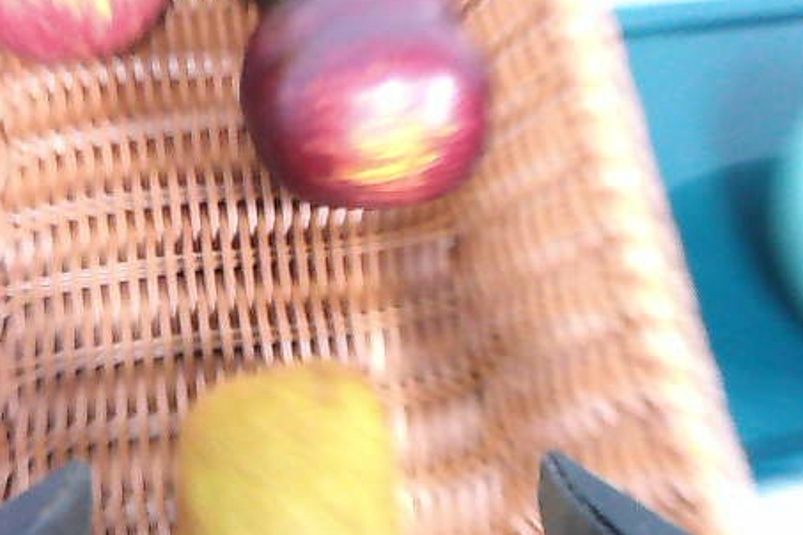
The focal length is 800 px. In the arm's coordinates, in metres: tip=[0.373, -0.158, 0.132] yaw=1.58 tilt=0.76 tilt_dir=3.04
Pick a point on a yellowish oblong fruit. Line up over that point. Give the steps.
Yellowish oblong fruit: pixel (286, 523)
Spot straight below the gripper: (301, 516)
Error right in the image ≈ -0.003 m
Error up in the image ≈ -0.002 m
Image right, in the arm's axes = (cos(yaw), sin(yaw)) = (cos(1.58), sin(1.58)) = (-0.009, 1.000)
Image up, in the arm's axes = (-sin(yaw), cos(yaw)) = (-1.000, -0.009)
Move = error right × image right + error up × image up = -0.003 × (-0.009, 1.000) + (-0.002) × (-1.000, -0.009) = (0.002, -0.003) m
Target = tip + move = (0.373, -0.158) + (0.002, -0.003) = (0.375, -0.161) m
Distance to move = √(0.002² + (-0.003)²) = 0.004 m
Lined up to begin with (within 0.02 m)? 0.004 < 0.02, so yes
